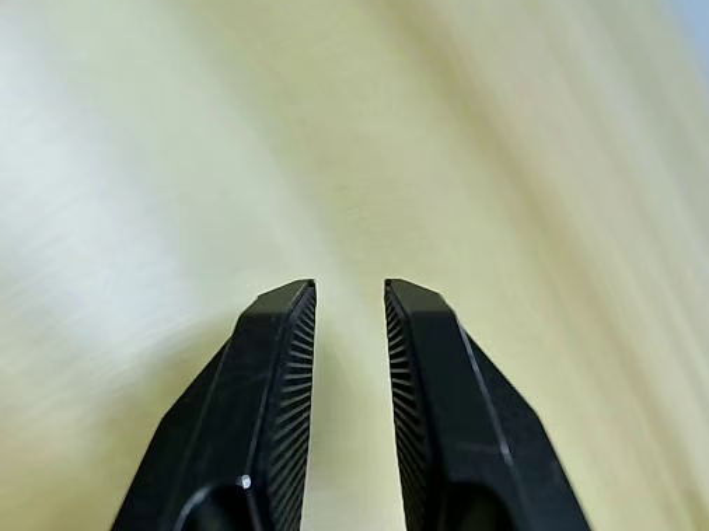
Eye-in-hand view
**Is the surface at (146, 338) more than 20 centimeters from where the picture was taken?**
Nope

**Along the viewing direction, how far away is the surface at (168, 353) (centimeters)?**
The camera is 9.0 centimeters from the surface at (168, 353).

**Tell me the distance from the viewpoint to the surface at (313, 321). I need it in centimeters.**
It's about 9.3 centimeters away.

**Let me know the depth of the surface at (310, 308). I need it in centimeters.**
9.2 centimeters or so.

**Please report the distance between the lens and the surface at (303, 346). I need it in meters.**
0.083 meters.

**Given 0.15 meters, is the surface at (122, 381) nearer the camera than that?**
Yep

